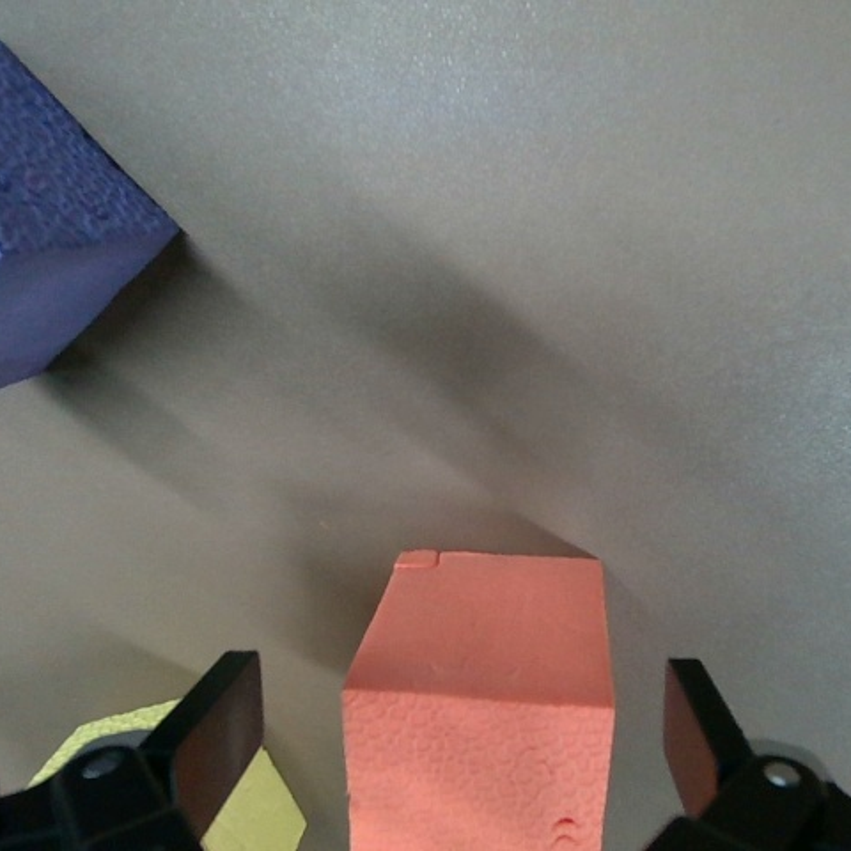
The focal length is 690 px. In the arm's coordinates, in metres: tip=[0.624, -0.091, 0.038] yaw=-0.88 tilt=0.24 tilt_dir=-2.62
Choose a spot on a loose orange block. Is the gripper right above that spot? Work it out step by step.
Loose orange block: at (479, 701)
Spot straight below the gripper: (464, 692)
Offset right in the image ≈ 0.005 m
Offset up in the image ≈ 0.010 m
Image right, in the arm's axes = (cos(yaw), sin(yaw)) = (cos(-0.88), sin(-0.88)) = (0.637, -0.771)
Image up, in the arm's axes = (-sin(yaw), cos(yaw)) = (0.771, 0.637)
Move = offset right * image right + offset up * image up = 0.005 * (0.637, -0.771) + 0.010 * (0.771, 0.637) = (0.011, 0.003) m
Target = tip + move = (0.624, -0.091) + (0.011, 0.003) = (0.635, -0.088) m
Length of the move = sqrt(0.011^2 + 0.003^2) = 0.011 m
Lined up (within 0.02 m)? 0.011 < 0.02, so yes
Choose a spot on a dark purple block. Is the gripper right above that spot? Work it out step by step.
Dark purple block: at (25, 265)
Spot straight below the gripper: (464, 692)
Offset right in the image ≈ -0.079 m
Offset up in the image ≈ 0.102 m
Image right, in the arm's axes = (cos(yaw), sin(yaw)) = (cos(-0.88), sin(-0.88)) = (0.637, -0.771)
Image up, in the arm's axes = (-sin(yaw), cos(yaw)) = (0.771, 0.637)
Move = offset right * image right + offset up * image up = -0.079 * (0.637, -0.771) + 0.102 * (0.771, 0.637) = (0.028, 0.126) m
Target = tip + move = (0.624, -0.091) + (0.028, 0.126) = (0.652, 0.035) m
Length of the move = sqrt(0.028^2 + 0.126^2) = 0.129 m
Lined up (within 0.02 m)? 0.129 >= 0.02, so no
